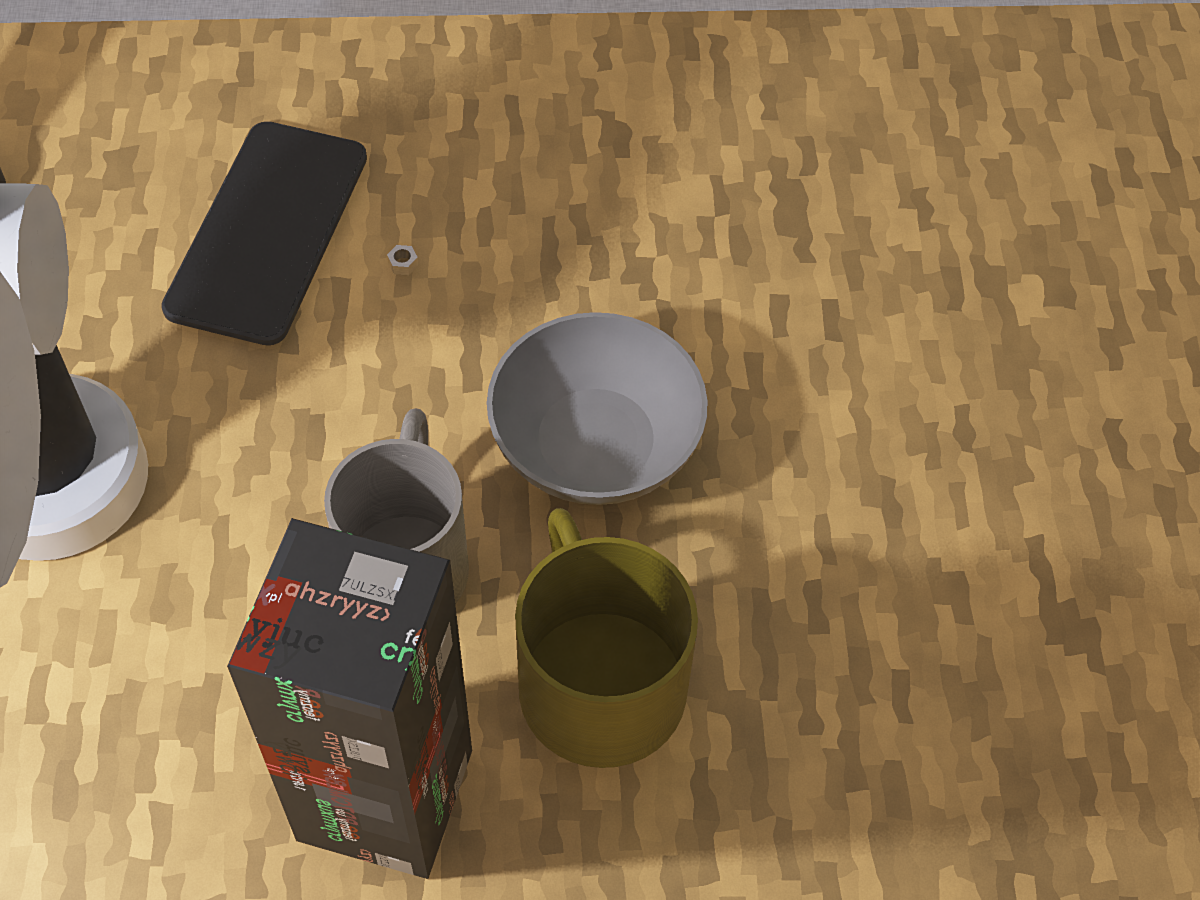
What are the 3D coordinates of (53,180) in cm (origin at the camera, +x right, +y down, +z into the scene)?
(-34.2, -16.8, 107.8)

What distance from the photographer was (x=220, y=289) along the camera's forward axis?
1.027 m

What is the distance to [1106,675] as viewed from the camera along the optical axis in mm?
915

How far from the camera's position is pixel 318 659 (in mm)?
682

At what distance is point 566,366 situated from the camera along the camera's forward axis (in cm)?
99.5

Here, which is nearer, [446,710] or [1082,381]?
[446,710]

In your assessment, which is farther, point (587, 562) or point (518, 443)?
point (518, 443)

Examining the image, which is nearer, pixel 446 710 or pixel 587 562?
pixel 446 710

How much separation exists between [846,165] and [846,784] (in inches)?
16.31

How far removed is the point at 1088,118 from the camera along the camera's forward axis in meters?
1.123

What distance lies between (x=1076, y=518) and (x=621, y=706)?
308 millimetres

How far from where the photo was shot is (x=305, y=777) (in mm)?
770

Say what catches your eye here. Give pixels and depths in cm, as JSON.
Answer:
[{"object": "mug", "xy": [603, 647], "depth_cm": 91.4}, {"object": "bowl", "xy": [597, 407], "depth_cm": 99.3}]

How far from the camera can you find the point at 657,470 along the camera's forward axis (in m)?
0.962

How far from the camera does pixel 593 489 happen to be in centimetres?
96.1

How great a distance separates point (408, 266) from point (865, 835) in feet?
1.405

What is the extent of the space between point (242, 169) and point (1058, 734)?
1.937ft

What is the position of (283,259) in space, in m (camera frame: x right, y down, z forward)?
(-0.191, -0.115, 1.039)
